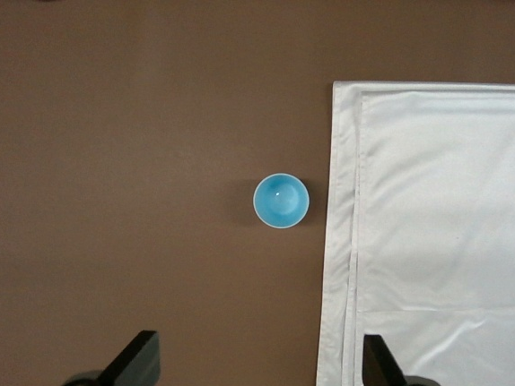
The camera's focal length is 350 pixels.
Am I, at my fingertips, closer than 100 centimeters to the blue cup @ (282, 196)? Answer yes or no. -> yes
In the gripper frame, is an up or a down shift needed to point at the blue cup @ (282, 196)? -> up
